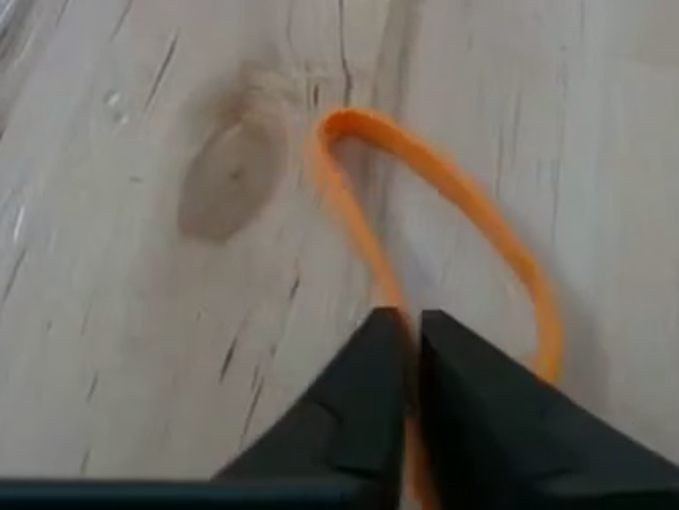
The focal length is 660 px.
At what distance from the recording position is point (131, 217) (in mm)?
88

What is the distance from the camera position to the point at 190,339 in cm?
8.4

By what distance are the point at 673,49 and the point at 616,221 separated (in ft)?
0.09

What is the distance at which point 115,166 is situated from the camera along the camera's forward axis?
9.0 centimetres

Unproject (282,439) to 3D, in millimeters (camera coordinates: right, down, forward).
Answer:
(-6, 19, 67)

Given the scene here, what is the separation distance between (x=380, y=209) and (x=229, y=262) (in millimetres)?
21

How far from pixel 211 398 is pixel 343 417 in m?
0.02

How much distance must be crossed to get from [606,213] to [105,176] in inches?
2.62

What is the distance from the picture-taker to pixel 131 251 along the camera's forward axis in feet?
0.29

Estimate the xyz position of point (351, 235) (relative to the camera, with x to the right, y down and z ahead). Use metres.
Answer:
(0.002, -0.003, 0.086)

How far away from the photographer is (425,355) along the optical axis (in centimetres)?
8.2

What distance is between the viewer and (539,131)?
0.09 meters

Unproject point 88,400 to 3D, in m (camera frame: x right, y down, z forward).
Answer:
(-0.031, 0.018, 0.083)

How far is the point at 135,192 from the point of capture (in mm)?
89

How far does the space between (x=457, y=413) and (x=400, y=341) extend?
1.1 cm

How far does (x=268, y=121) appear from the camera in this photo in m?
0.09

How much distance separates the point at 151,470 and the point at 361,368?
0.092 ft

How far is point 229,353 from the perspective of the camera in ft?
0.27
